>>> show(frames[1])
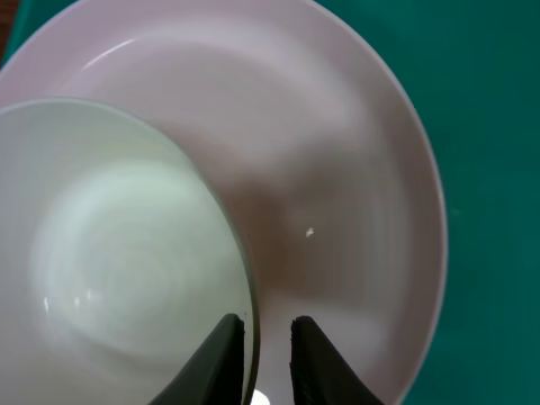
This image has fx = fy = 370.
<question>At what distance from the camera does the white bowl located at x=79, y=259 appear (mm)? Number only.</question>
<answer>138</answer>
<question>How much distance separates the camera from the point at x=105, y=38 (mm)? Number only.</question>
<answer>147</answer>
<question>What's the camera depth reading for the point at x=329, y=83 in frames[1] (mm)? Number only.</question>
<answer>127</answer>
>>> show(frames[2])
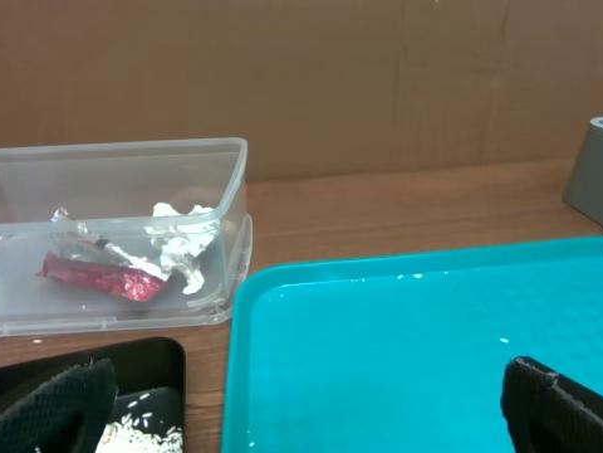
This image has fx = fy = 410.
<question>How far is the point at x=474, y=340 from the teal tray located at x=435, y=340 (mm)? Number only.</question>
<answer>31</answer>
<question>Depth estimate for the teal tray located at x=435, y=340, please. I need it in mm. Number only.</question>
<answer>323</answer>
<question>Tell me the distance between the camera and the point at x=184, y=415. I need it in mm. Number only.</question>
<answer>263</answer>
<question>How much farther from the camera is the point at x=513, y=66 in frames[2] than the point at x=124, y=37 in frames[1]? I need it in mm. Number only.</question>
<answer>419</answer>
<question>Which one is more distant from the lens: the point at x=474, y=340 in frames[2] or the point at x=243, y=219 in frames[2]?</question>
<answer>point at x=243, y=219 in frames[2]</answer>
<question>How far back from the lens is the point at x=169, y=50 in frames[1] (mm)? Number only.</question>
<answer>147</answer>
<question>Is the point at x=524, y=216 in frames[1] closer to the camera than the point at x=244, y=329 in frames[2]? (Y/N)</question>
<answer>Y</answer>
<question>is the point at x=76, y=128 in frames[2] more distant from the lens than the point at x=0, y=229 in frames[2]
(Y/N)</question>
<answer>Y</answer>
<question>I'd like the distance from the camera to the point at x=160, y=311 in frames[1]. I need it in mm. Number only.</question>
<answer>136</answer>
